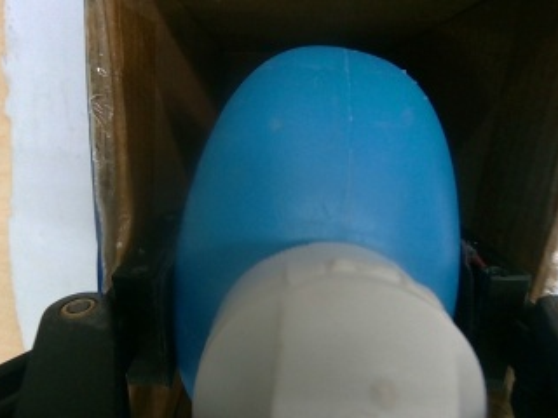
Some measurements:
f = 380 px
<question>What is the range offset of pixel (497,100) behind pixel (107,157) in inches?</question>
<answer>1.3</answer>
<question>Estimate how far from the lens pixel (551,211) is. Use inches.</question>
<answer>3.3</answer>
<question>Roughly how far is pixel (119,42) from pixel (149,23) in the actual scene in inches?</question>
<answer>0.8</answer>
<question>Pixel (149,23): less than 6 in from camera? Yes or no?</question>
<answer>yes</answer>
<question>distance from camera to pixel (553,164) in inches?</question>
<answer>3.3</answer>
<question>From pixel (518,18), how far is pixel (553,164) in inches?</question>
<answer>1.7</answer>
